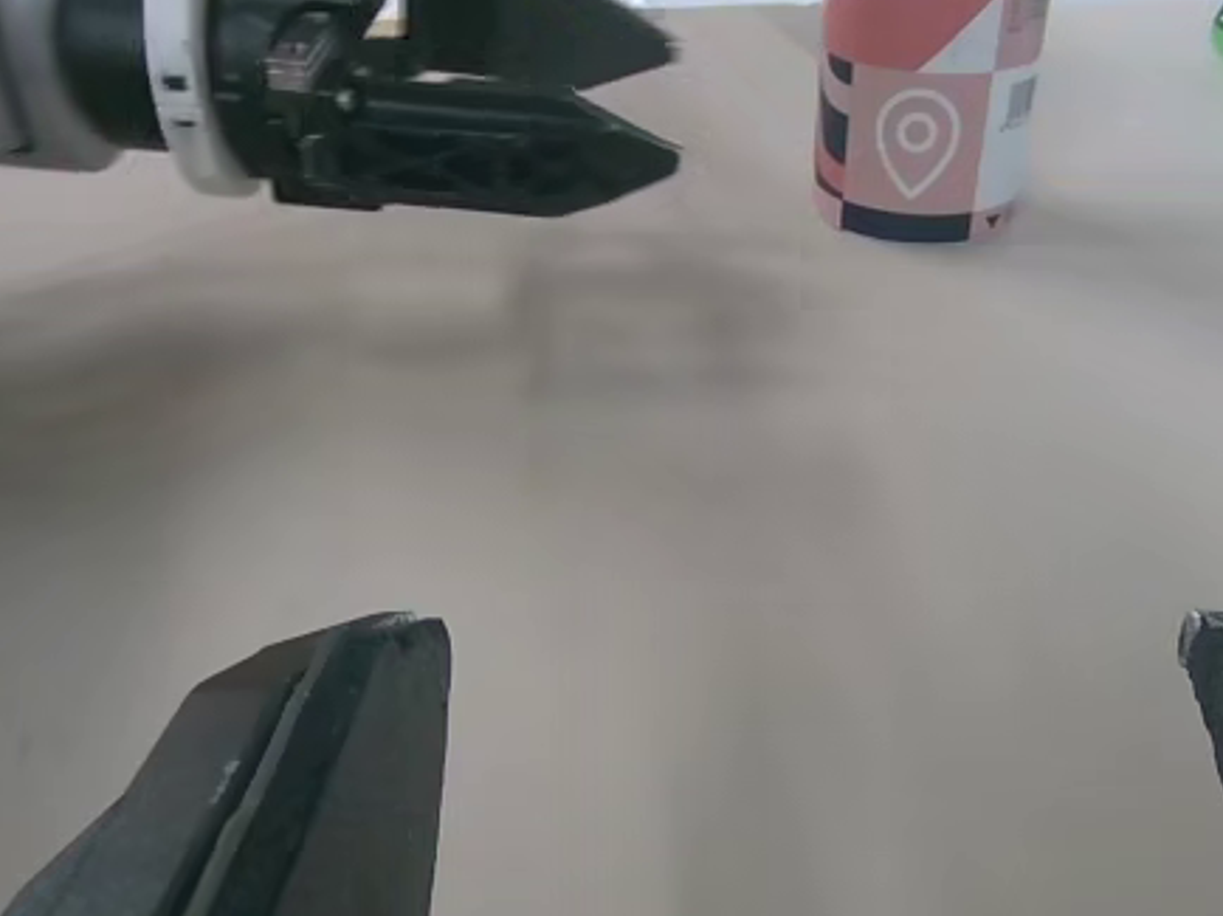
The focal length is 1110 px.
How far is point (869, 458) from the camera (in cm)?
25.0
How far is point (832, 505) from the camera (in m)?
0.236
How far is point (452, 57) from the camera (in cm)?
30.5
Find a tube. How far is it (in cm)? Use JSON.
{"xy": [936, 43], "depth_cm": 30.7}
